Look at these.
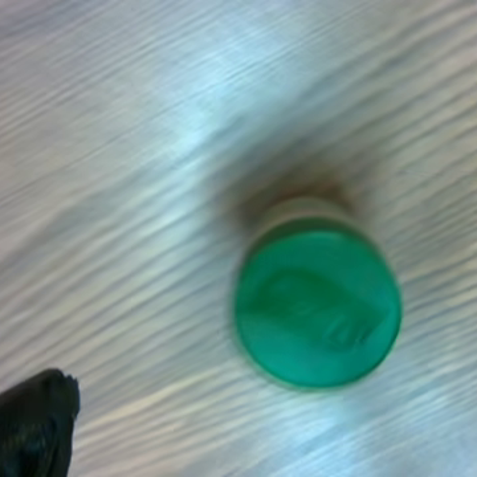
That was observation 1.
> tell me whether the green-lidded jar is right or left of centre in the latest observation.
Right.
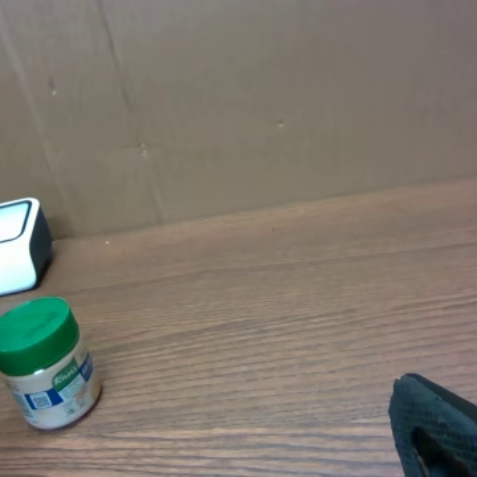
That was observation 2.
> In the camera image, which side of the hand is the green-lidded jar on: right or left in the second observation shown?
Left.
